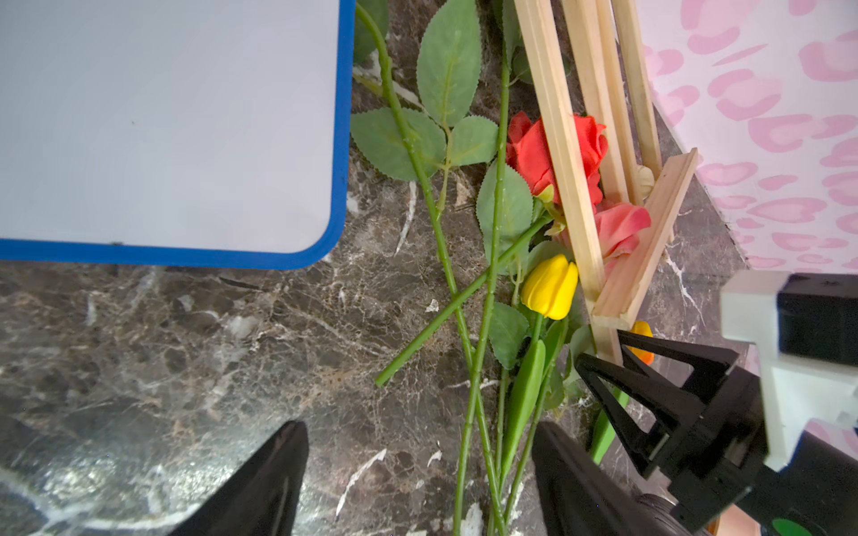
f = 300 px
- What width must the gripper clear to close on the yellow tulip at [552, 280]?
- approx. 34 mm
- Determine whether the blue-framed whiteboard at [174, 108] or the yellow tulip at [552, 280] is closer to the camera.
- the blue-framed whiteboard
